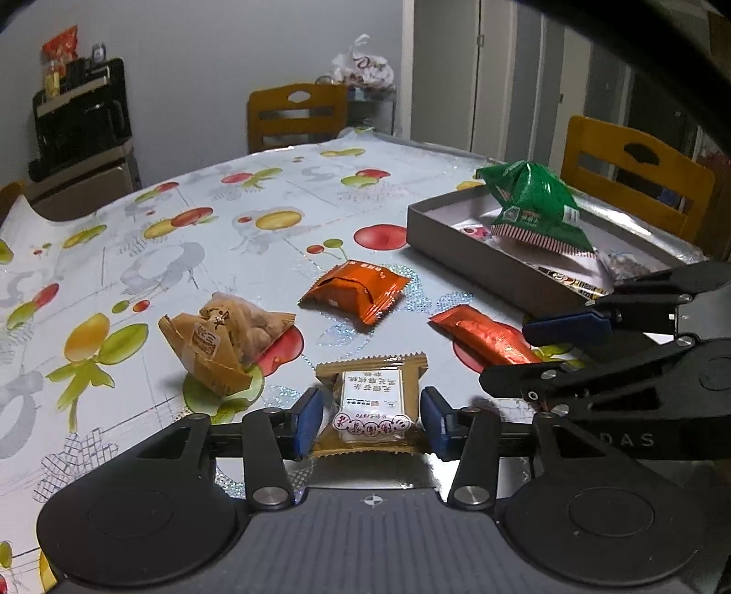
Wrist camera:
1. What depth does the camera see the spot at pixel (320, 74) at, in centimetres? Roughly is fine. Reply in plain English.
Seen from the camera, the spot at pixel (320, 74) lies at a depth of 124 cm.
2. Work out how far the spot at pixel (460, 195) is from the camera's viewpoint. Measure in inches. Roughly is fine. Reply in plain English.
Relative to the camera, the spot at pixel (460, 195) sits at a depth of 13 in.
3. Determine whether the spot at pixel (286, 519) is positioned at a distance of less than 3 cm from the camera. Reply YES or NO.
NO.
